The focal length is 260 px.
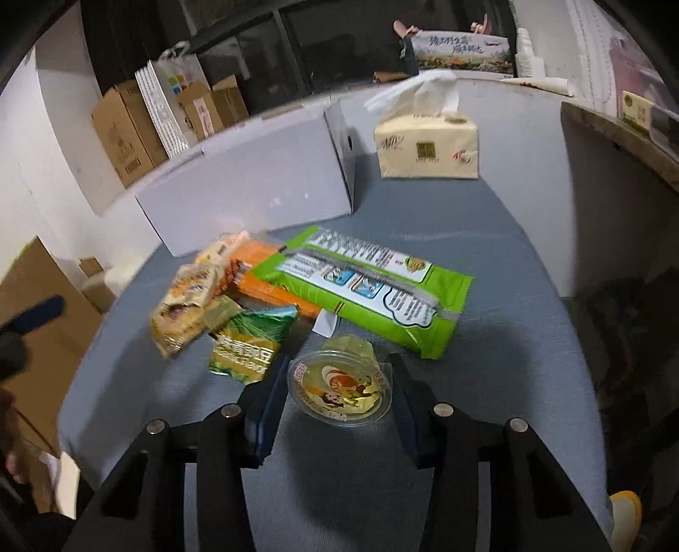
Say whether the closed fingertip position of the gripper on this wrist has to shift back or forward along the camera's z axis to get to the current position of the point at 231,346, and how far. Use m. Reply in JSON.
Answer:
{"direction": "forward", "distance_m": 0.030}

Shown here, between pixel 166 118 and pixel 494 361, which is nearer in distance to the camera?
pixel 494 361

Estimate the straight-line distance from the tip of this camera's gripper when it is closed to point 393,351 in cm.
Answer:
4.5

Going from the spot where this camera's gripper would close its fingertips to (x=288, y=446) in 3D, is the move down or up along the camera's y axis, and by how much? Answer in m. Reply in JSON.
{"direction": "down", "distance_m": 0.052}

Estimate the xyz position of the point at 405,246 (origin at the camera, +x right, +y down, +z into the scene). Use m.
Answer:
(0.063, -0.042, 0.223)

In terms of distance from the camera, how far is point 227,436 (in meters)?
0.065

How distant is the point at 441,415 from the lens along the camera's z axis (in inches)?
2.85

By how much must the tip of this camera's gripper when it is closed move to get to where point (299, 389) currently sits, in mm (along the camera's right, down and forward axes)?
(-18, 8, -14)

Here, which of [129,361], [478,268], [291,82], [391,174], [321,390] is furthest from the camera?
[291,82]

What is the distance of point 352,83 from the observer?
73.6 cm

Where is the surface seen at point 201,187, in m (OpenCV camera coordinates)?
(-0.158, -0.126, 0.262)

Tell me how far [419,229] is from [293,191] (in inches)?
5.44

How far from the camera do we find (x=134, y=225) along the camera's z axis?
0.640 meters

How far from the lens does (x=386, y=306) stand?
15.5 cm

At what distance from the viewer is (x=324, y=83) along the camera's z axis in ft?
2.468

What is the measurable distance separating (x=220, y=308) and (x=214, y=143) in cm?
45.2

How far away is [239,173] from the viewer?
0.250 metres

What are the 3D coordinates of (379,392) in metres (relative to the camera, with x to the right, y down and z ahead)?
(0.020, 0.044, 0.110)

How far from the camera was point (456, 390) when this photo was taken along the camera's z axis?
129 millimetres

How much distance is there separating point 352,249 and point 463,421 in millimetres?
150

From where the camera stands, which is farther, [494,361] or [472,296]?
[472,296]

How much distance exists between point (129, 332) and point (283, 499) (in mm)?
281

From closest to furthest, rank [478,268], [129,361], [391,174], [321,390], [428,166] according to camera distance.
[321,390] → [478,268] → [129,361] → [428,166] → [391,174]

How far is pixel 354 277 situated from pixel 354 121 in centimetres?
37.6

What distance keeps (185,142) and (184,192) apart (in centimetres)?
65.9

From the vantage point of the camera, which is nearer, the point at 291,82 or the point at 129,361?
the point at 129,361

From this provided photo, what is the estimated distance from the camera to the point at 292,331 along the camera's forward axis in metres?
0.190
